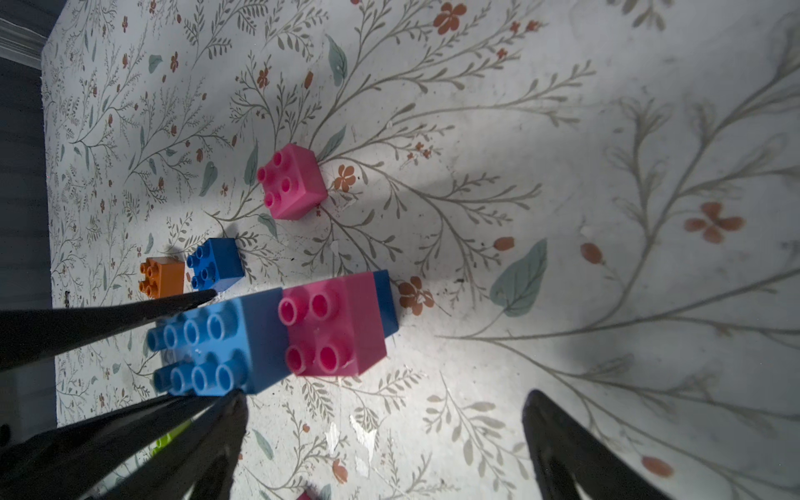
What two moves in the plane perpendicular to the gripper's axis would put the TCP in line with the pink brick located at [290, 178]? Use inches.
The gripper should go 2.2 inches left and 1.9 inches up.
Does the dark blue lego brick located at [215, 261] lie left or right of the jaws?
That's left.
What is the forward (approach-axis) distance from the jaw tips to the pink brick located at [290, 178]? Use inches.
About 3.6 inches.
